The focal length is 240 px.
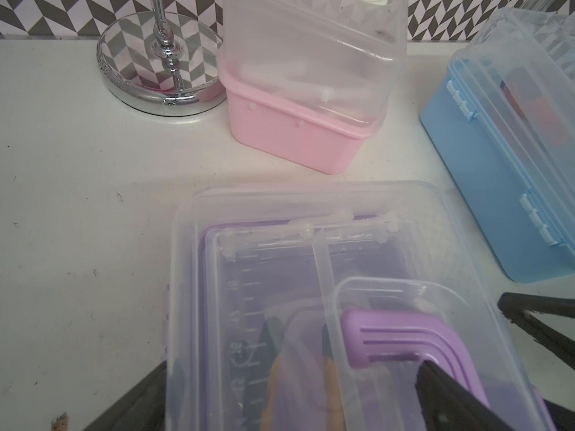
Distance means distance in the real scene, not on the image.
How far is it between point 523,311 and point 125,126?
0.406 metres

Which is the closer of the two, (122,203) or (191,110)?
(122,203)

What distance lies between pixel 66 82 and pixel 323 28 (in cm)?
29.5

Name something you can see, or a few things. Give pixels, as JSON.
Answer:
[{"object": "purple handle", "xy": [407, 336]}]

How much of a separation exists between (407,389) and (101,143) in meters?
0.317

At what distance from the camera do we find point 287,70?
0.662 feet

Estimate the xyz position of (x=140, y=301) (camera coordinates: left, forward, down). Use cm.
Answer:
(12.0, 19.1, 6.6)

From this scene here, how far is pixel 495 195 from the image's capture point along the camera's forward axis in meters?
0.279

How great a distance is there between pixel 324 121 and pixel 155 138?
0.184m

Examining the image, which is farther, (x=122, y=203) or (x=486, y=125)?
(x=486, y=125)

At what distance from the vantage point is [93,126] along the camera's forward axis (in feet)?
0.840

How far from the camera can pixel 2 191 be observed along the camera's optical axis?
207 mm

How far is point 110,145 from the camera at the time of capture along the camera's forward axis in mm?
250

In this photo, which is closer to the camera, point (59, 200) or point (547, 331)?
point (547, 331)

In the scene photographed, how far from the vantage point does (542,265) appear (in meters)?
0.245

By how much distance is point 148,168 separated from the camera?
0.810ft

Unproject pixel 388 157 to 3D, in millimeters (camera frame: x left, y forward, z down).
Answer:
(-134, 327, -71)

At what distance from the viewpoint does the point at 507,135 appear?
26.3cm
